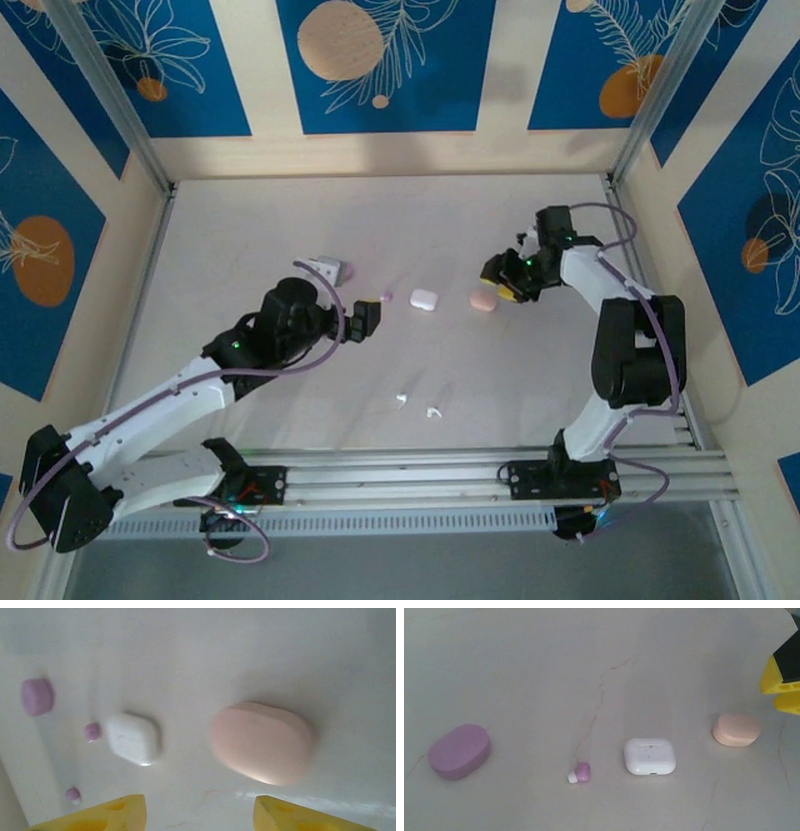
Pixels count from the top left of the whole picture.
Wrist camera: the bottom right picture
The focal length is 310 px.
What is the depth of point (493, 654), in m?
0.410
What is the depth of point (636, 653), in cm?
47.3
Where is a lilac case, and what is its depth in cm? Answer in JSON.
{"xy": [459, 752], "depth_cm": 29.9}
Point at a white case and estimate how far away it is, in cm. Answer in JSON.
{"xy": [649, 756], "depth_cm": 34.7}
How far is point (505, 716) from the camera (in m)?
0.361
